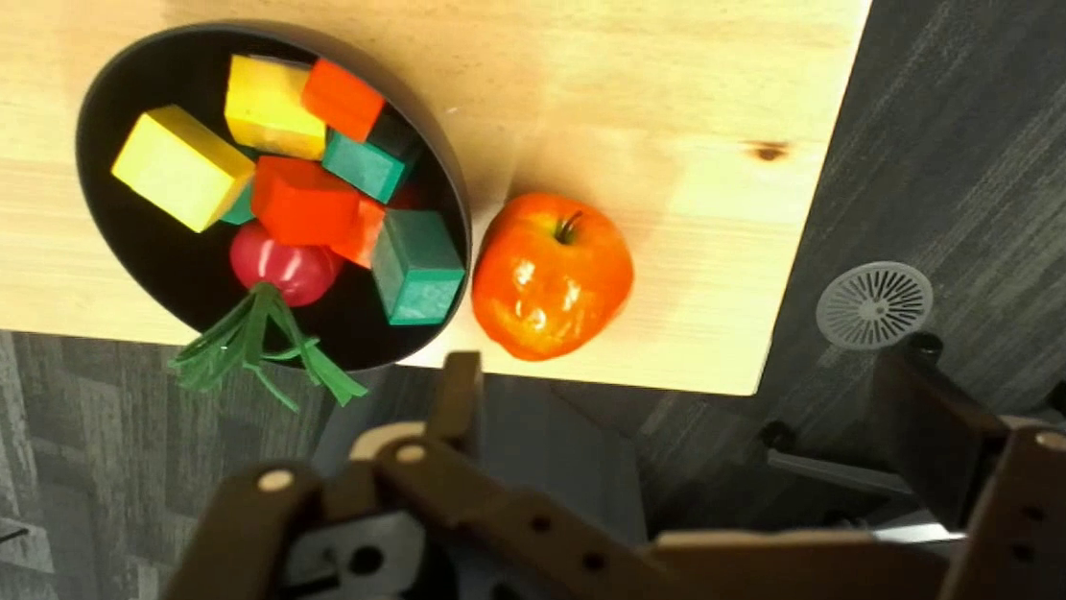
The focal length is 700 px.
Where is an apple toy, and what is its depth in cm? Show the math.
Position in the image: (553, 276)
Opposite edges: (526, 360), (578, 202)
Apparent size = √((578 − 526)² + (360 − 202)²) = 166 px
True size ≈ 8.8 cm
Distance from the camera = focal length × true size / apparent size = 700 × 8.8 / 166 = 37.1 cm
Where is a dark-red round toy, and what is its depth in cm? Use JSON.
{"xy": [284, 264], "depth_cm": 36.0}
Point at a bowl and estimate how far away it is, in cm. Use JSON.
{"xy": [162, 264], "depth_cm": 36.9}
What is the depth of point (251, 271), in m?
0.360
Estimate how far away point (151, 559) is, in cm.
217.2
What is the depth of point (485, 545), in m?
0.089
